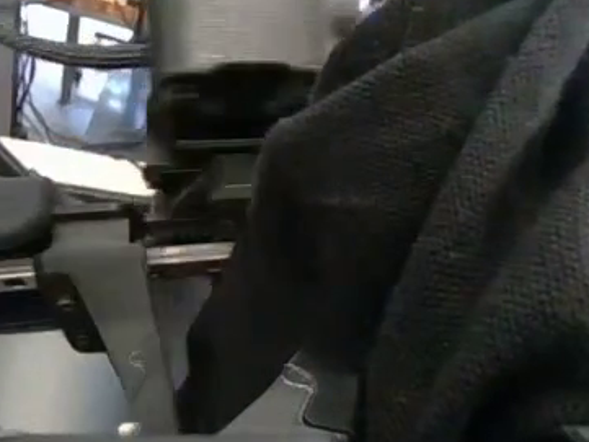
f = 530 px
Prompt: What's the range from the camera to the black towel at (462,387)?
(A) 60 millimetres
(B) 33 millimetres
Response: A

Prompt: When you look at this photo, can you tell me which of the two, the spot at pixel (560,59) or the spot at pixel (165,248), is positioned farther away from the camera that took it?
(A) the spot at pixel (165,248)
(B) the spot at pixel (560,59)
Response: A

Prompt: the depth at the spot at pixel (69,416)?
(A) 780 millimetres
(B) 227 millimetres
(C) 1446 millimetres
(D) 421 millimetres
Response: D

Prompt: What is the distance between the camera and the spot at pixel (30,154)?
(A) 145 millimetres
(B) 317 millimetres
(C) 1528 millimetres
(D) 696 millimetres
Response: D

